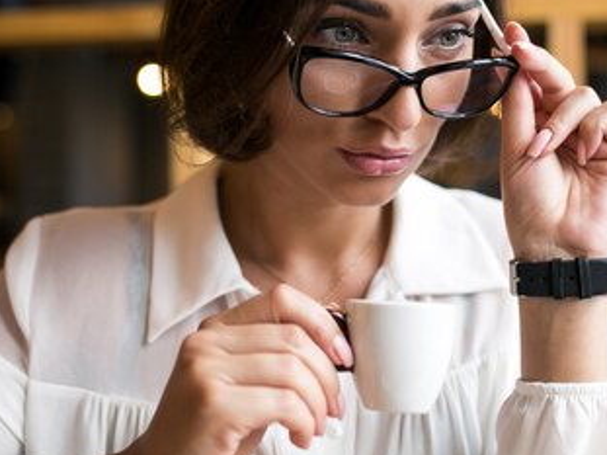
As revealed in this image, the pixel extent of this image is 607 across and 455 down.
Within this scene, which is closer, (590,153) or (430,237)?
(590,153)

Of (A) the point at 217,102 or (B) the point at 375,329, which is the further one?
(A) the point at 217,102

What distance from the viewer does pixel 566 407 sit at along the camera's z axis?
36.5 inches

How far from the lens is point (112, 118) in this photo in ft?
45.7

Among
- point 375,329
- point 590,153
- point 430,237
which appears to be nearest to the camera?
point 375,329

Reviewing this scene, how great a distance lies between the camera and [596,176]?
0.99 meters

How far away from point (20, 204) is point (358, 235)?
11756 mm

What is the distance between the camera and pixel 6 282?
115cm

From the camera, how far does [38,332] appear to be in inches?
44.3

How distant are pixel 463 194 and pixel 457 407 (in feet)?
1.02

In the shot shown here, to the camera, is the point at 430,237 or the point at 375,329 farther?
the point at 430,237

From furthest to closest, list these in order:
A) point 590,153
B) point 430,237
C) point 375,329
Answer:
point 430,237 > point 590,153 > point 375,329

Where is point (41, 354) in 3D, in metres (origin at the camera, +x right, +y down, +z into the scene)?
(-0.27, 0.13, 1.12)

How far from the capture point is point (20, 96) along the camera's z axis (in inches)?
494

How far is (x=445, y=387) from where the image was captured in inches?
44.8

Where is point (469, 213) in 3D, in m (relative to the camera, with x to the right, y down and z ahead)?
(0.20, -0.02, 1.27)

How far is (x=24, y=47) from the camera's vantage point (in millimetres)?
2134

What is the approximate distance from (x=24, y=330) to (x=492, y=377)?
50cm

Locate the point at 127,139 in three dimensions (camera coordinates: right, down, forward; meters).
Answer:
(-2.39, -1.20, 14.53)

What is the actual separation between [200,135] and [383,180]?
0.24 metres

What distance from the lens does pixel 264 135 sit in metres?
1.08

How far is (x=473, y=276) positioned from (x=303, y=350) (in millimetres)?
454

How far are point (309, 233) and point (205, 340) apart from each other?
424mm
